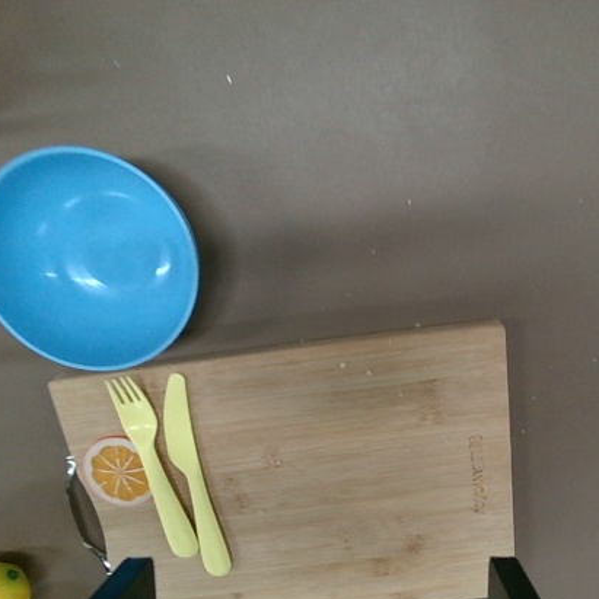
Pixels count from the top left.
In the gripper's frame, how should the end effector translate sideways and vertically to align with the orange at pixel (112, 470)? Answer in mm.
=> The gripper should go 176 millimeters left and 47 millimeters down.
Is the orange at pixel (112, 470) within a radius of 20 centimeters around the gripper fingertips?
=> no
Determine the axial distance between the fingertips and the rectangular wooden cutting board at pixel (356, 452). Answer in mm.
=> I'd say 262 millimeters.
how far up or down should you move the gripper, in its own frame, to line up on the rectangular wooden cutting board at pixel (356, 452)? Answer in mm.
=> Shift 34 millimeters down.
